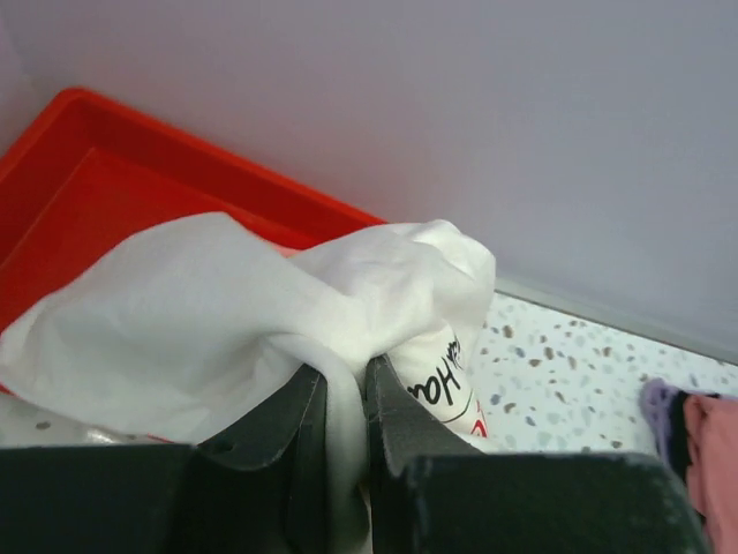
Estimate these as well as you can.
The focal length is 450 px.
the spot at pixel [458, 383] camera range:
15.1 centimeters
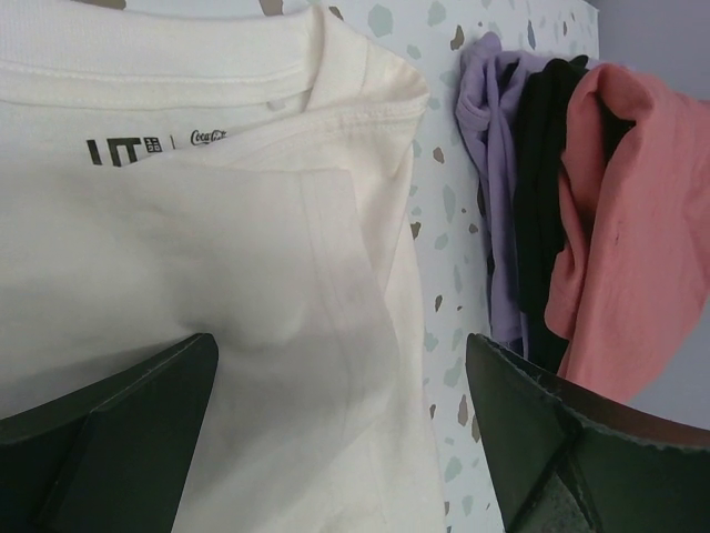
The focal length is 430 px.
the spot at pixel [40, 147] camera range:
11.5 centimeters
